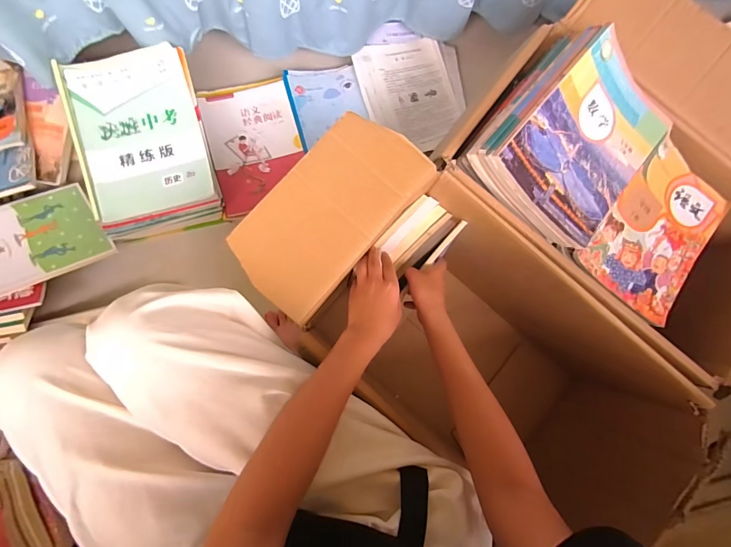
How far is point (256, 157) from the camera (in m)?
0.751
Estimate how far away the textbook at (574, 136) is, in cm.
51.5
